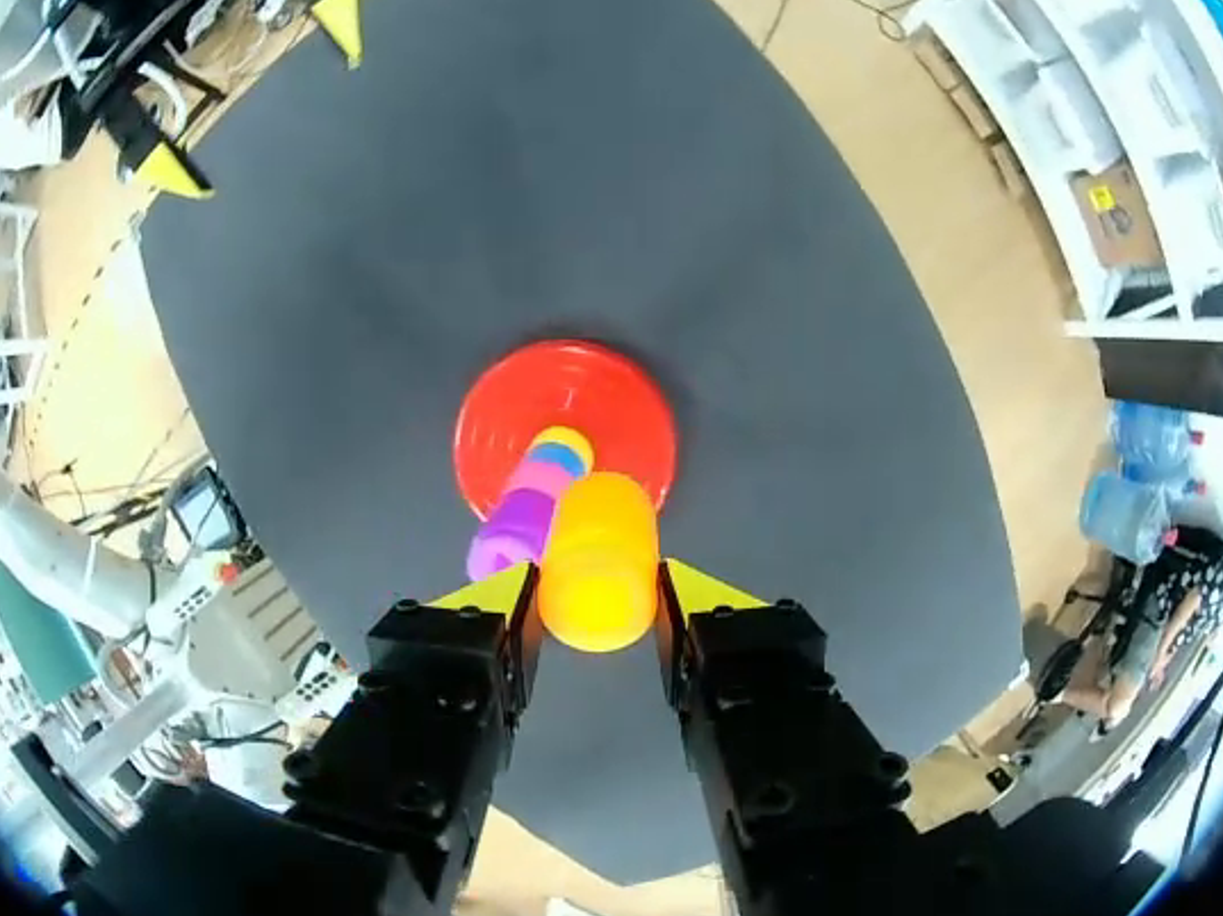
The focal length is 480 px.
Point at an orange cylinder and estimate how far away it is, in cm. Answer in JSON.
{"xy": [600, 566], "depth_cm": 11.0}
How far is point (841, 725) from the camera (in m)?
0.063
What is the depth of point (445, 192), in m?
0.356
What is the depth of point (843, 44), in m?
0.986
